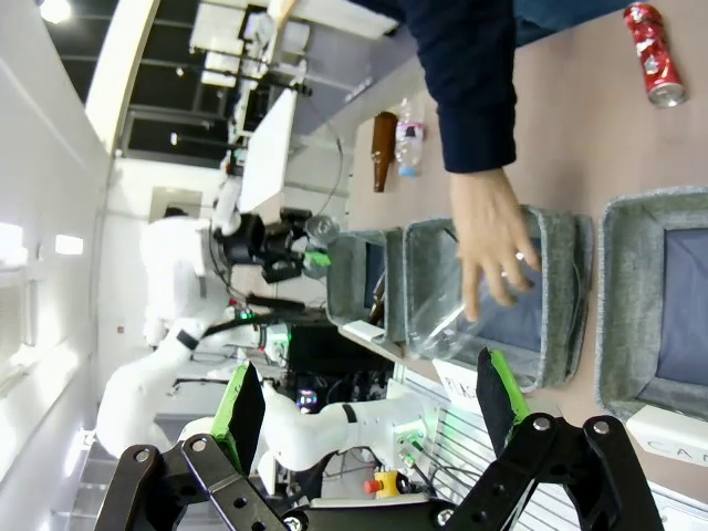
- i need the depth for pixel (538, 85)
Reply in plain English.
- 535 mm from the camera.
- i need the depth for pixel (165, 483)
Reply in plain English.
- 98 mm from the camera.
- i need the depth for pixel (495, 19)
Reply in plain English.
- 338 mm from the camera.
